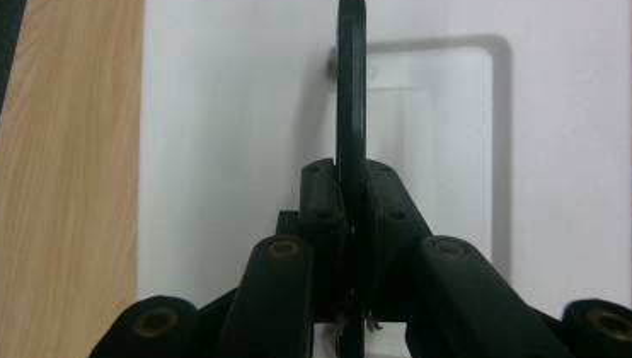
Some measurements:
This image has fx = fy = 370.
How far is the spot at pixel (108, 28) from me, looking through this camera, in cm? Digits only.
37

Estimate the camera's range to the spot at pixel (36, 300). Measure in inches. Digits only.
15

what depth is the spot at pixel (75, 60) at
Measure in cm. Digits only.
38

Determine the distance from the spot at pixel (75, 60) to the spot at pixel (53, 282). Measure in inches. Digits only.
9

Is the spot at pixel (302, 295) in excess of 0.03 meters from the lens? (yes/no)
yes

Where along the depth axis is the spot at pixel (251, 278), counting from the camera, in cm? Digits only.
7

